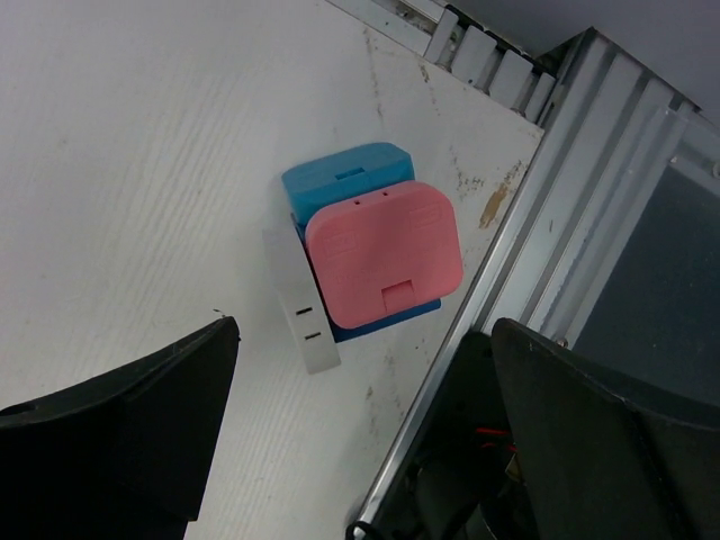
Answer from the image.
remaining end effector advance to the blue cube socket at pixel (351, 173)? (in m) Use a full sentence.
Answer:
The axial distance from the jaws to the blue cube socket at pixel (351, 173) is 0.099 meters.
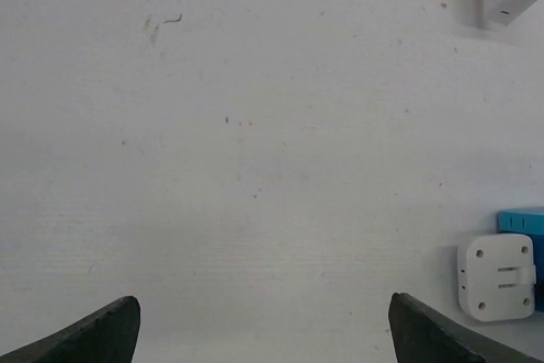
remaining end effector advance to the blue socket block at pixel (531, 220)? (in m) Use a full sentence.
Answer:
The axial distance from the jaws to the blue socket block at pixel (531, 220) is 0.143 meters.
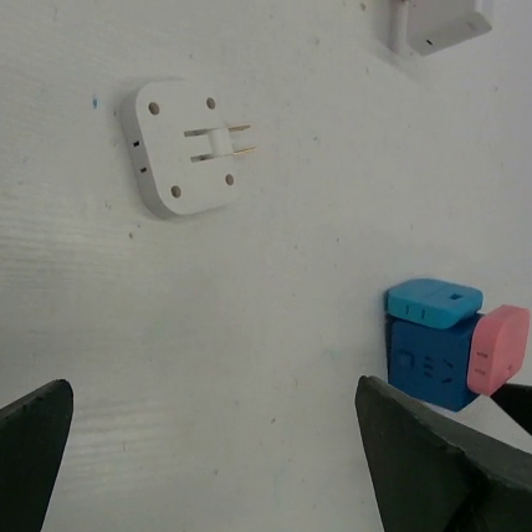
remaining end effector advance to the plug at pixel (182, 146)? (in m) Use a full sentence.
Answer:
The axial distance from the jaws to the plug at pixel (182, 146) is 0.136 meters.
